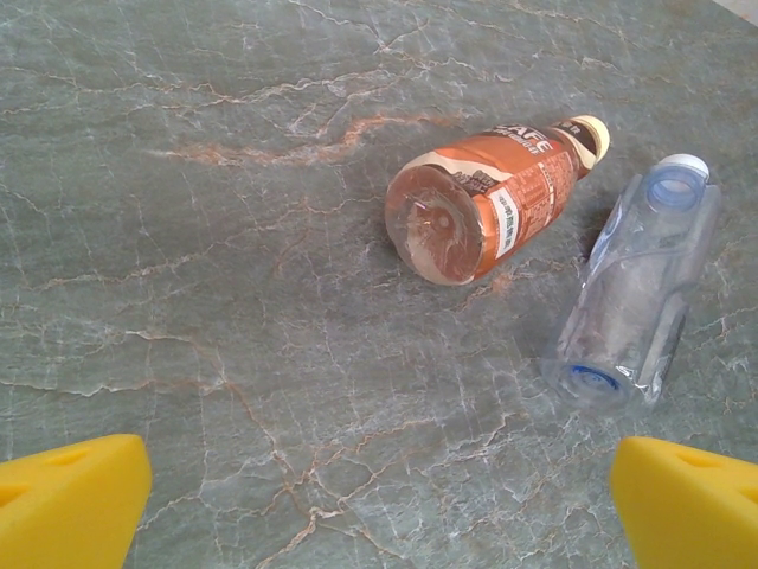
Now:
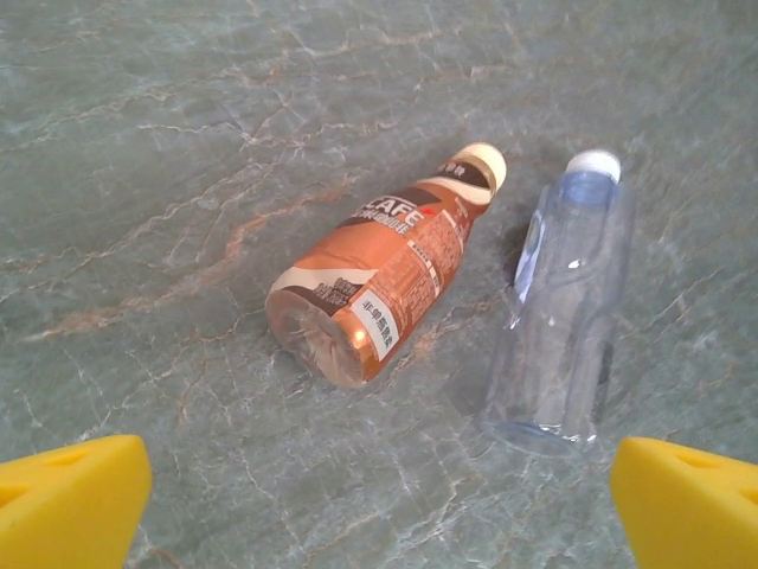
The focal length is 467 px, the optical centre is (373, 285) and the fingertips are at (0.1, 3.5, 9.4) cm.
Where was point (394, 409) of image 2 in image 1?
[466, 330]
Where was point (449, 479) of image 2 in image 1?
[501, 409]
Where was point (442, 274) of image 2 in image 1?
[556, 206]
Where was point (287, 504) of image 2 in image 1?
[355, 383]
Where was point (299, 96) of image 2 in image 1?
[433, 25]
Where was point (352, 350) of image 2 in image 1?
[480, 236]
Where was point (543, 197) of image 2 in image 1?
[633, 183]
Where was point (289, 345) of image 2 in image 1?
[395, 233]
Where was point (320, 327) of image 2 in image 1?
[447, 211]
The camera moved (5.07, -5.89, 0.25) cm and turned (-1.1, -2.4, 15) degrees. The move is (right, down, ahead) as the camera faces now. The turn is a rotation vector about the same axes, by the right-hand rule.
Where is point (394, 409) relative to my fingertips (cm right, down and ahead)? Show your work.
Same point in image 1: (466, 330)
Lens distortion: small
With the camera's turn undone = (466, 330) rotated by (1.1, 2.4, -15) degrees = (494, 293)
Shift in y = 293 − 409 = -116 px
Pixels from centre = 293 − 285 = 8 px
Depth = (focal length × move down − pixels from centre × move ahead) / shift = (467 × (-5.89) − 8 × 0.25) / (-116) = (-2750.63 − 2) / (-116) = -2752.63 / (-116) = 23.7 cm
Right of the camera = (x − centre x) × depth / focal length = (394 − 373) × 23.7 / 467 = 1.1 cm
Down from the camera = (y − centre y) × depth / focal length = (409 − 285) × 23.7 / 467 = 6.3 cm
Offset = (right, down, depth) − fingertips = (1.1, 6.3, 23.7) − (0.1, 3.5, 9.4) = (1.0, 2.8, 14.3) cm
If I closed now, would that point be between the fingertips? no
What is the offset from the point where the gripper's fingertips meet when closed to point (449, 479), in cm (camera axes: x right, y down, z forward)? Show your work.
Same point in image 1: (501, 409)
Lens distortion: small
With the camera's turn undone = (501, 409) rotated by (1.1, 2.4, -15) degrees = (548, 361)
Shift in y = 361 − 479 = -118 px
Pixels from centre = 361 − 285 = 76 px
Depth = (focal length × move down − pixels from centre × move ahead) / shift = (467 × (-5.89) − 76 × 0.25) / (-118) = (-2750.63 − 19) / (-118) = -2769.63 / (-118) = 23.5 cm
Right of the camera = (x − centre x) × depth / focal length = (449 − 373) × 23.5 / 467 = 3.8 cm
Down from the camera = (y − centre y) × depth / focal length = (479 − 285) × 23.5 / 467 = 9.8 cm
Offset = (right, down, depth) − fingertips = (3.8, 9.8, 23.5) − (0.1, 3.5, 9.4) = (3.7, 6.3, 14.1) cm
If I closed now, would that point be between the fingertips? no
